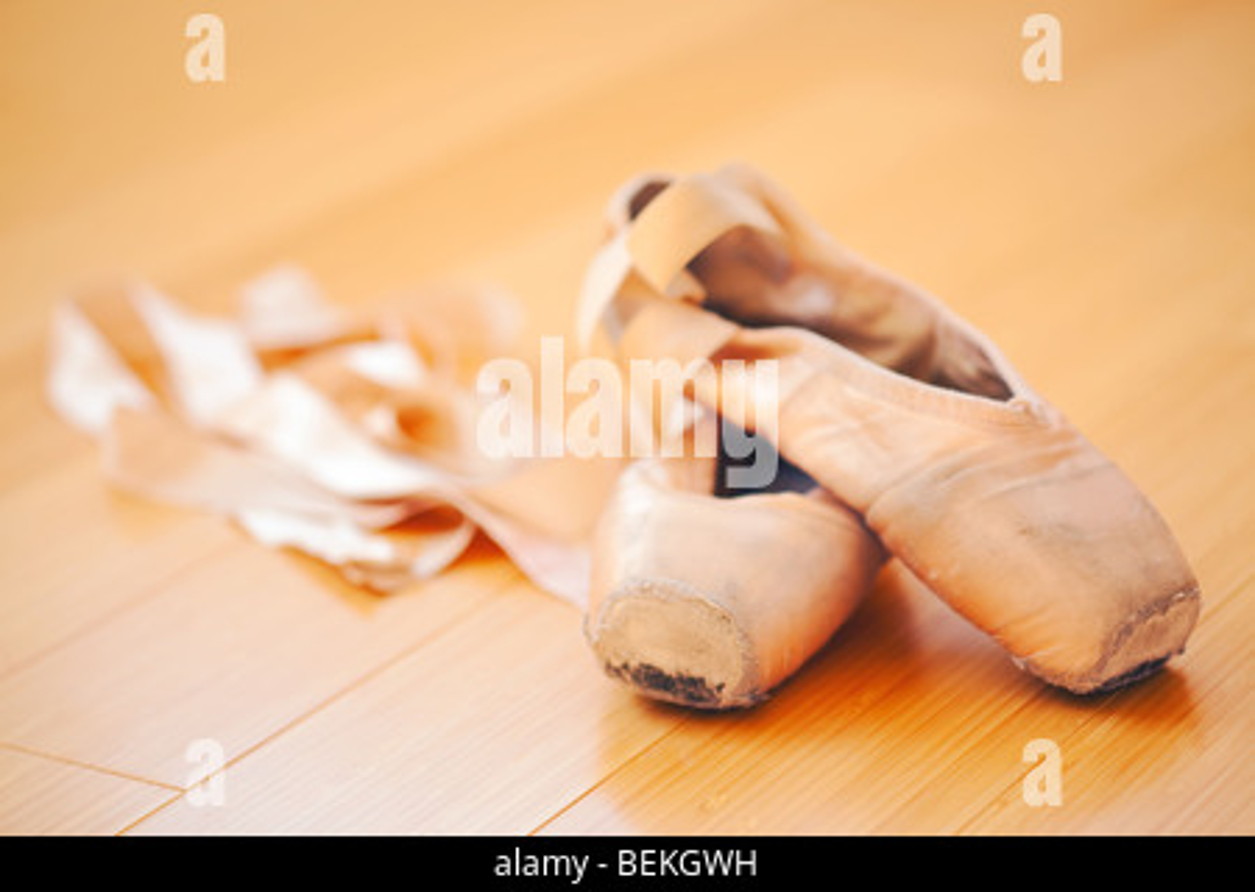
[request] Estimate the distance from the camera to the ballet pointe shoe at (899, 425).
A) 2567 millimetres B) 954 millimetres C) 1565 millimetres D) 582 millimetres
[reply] D
